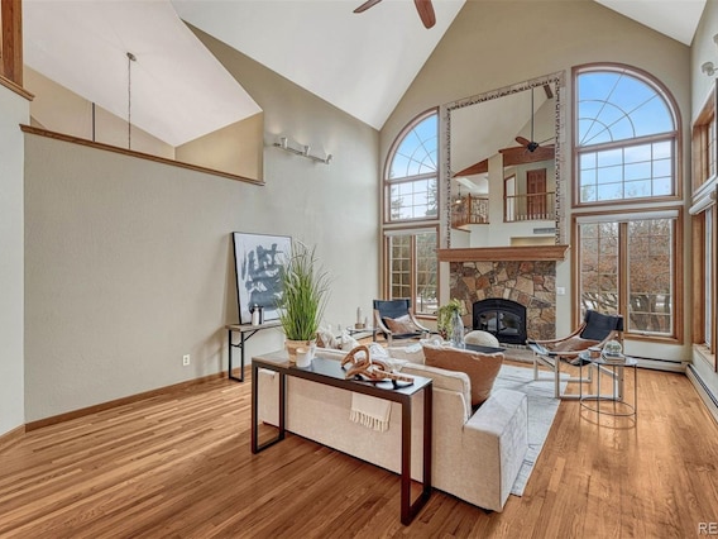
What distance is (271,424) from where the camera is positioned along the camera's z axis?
3.30 metres

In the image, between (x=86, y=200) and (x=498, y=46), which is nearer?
(x=86, y=200)

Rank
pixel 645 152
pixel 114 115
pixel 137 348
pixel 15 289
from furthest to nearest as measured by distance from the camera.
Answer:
1. pixel 114 115
2. pixel 645 152
3. pixel 137 348
4. pixel 15 289

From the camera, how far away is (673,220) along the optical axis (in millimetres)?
4851

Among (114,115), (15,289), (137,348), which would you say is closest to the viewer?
(15,289)

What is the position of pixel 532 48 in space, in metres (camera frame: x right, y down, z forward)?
(2.88, -3.65, 5.90)

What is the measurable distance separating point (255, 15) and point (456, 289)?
517cm

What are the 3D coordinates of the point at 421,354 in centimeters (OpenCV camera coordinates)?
(55, 74, 315)

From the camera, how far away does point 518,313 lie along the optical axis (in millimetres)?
6009

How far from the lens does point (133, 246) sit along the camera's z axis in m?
3.99

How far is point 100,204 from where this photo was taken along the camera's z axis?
12.3 feet

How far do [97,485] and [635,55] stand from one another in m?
7.76

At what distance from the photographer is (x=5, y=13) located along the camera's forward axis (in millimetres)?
3151

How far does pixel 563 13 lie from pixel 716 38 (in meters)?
3.61

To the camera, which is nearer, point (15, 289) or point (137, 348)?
point (15, 289)

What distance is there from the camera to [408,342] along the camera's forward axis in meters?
5.88

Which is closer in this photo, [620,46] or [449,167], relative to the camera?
[620,46]

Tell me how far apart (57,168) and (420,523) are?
4132 millimetres

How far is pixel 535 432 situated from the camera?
3121mm

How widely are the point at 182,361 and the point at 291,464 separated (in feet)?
7.74

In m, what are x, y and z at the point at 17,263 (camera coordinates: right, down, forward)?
(-2.85, -0.05, 3.19)

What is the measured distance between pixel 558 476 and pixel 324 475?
5.28 feet

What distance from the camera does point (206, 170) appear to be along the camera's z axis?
465cm
